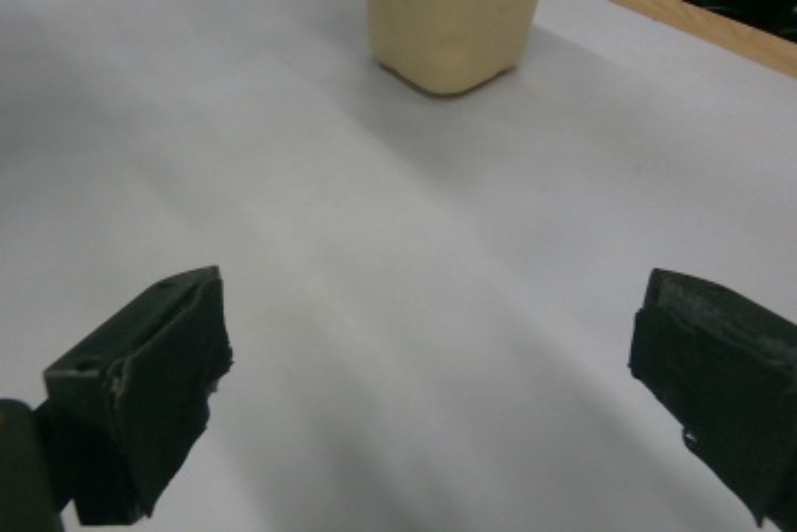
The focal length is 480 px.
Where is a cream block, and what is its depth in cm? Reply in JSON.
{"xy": [448, 41], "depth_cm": 26.2}
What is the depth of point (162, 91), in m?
0.30
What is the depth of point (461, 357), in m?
0.19
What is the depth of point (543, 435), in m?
0.17
